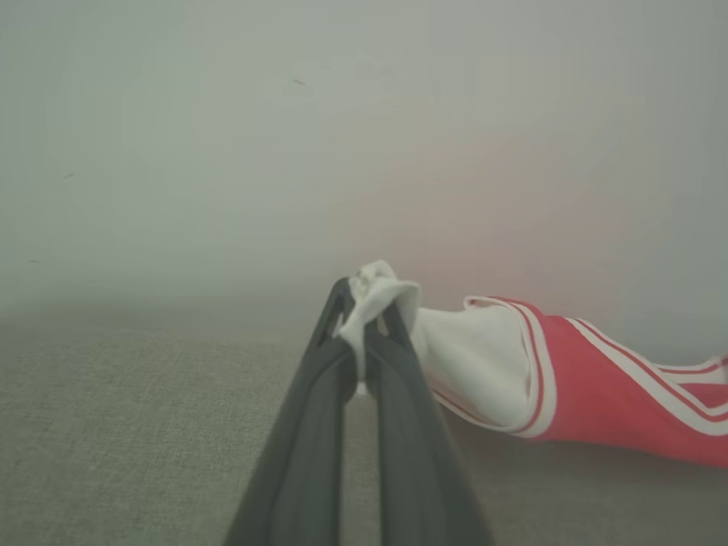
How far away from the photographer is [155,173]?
360mm

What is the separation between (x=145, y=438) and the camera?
0.214m

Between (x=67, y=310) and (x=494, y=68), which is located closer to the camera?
(x=494, y=68)

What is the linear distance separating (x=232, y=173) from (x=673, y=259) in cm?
49.2

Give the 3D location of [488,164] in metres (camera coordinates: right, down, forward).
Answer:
(0.119, -0.105, 0.349)

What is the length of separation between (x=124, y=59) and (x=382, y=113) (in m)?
0.222

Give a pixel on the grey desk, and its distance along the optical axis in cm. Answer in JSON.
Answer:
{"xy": [45, 425], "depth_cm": 20.9}

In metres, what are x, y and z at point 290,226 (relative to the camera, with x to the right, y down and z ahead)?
(-0.077, -0.049, 0.388)

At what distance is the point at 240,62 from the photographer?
0.306 m

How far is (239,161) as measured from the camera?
35.2cm

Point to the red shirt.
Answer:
(599,394)

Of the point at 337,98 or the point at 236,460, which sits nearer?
the point at 236,460

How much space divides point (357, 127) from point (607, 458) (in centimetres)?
32.8

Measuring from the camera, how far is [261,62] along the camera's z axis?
0.305 meters

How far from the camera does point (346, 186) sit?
1.192 feet

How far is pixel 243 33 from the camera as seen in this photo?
294 millimetres

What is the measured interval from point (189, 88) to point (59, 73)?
0.371 feet

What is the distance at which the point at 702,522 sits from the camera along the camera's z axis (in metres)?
0.221

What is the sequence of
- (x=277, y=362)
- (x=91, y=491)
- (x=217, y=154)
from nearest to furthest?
(x=91, y=491) < (x=277, y=362) < (x=217, y=154)
